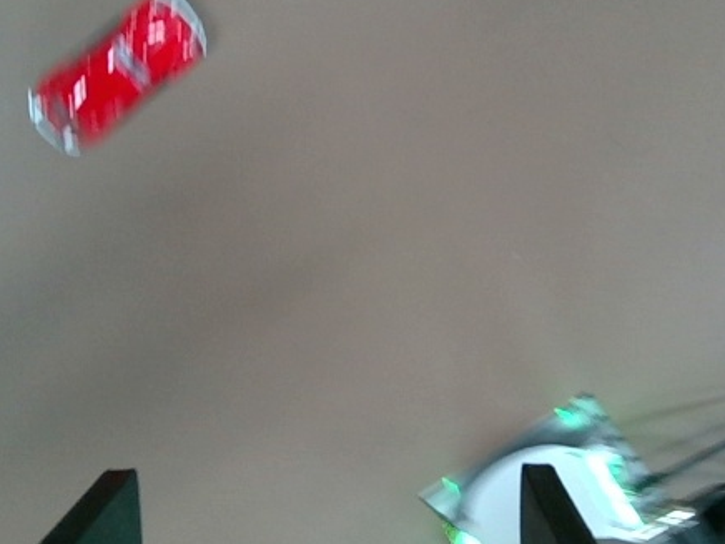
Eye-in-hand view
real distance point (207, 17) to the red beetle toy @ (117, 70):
6.5 centimeters
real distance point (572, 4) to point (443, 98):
10.9 centimeters
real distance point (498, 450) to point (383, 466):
11.7 centimeters
